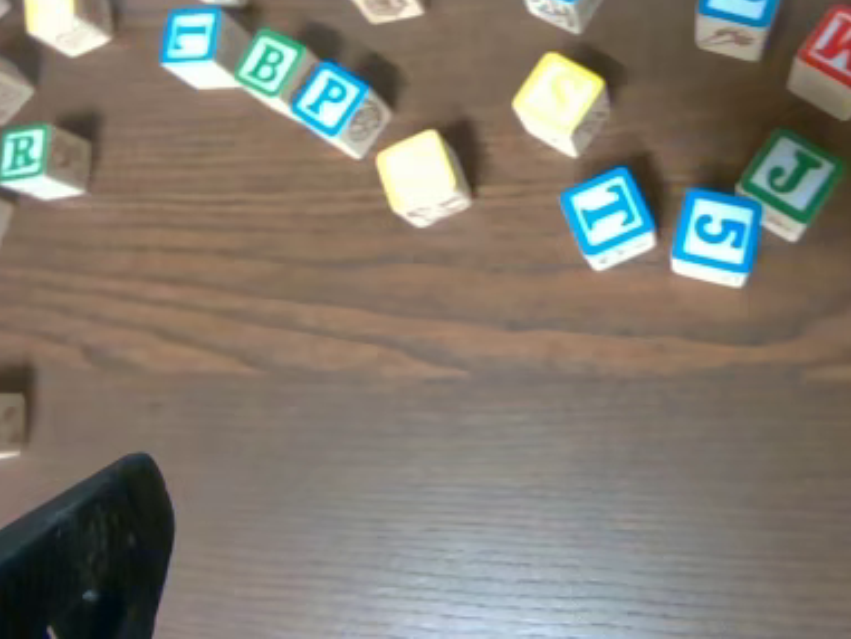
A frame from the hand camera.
1. which way does the pale yellow cube seen at (65, 5) need to move to get to the pale-yellow-topped wooden cube seen at (561, 101)? left or right?
right
2. Quick check: is the pale-yellow-topped wooden cube seen at (561, 101) too wide for fingers that open to 94 mm?
nope
3. Up or down in the image: which way must the pale-yellow-topped wooden cube seen at (561, 101) move to reach the pale yellow cube seen at (65, 5)?
up
